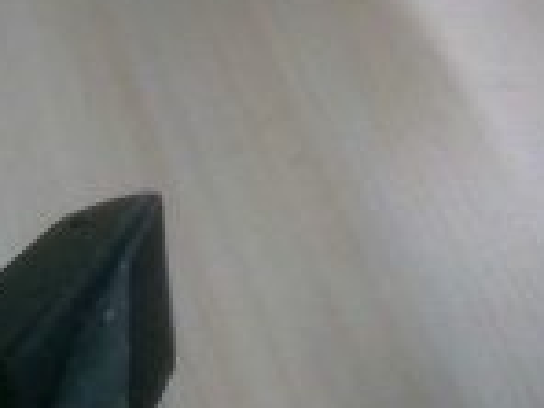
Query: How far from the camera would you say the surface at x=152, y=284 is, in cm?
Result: 8.9
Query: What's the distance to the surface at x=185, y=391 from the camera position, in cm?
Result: 13.7
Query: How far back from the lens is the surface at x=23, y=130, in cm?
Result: 15.9
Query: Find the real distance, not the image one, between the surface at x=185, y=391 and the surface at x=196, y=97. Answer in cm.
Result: 5.5
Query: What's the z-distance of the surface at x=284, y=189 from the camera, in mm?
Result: 147
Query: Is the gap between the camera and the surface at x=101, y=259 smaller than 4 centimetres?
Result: no
